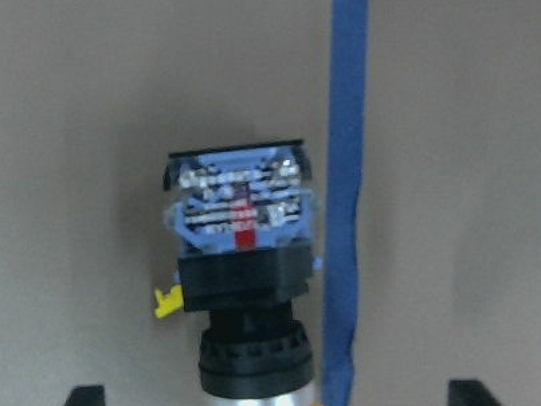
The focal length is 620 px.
1. Is the surface at (43, 54) farther from the camera than the surface at (212, 213)? Answer yes or no.
Yes
2. How far apart, point to point, are the surface at (212, 213) and the surface at (0, 6)? I need it in centimetres. Digits only.
8.3
3. Guess how far the surface at (239, 359) is from the lens. I need it in centimetres. Digits only.
14.8
4. What is the direct line distance between the surface at (43, 54) and the surface at (451, 178)? I need it in centimetres. Digits only.
11.8
5. Estimate how far from the lens the surface at (0, 6) is. I need it in centimetres. Digits only.
16.1
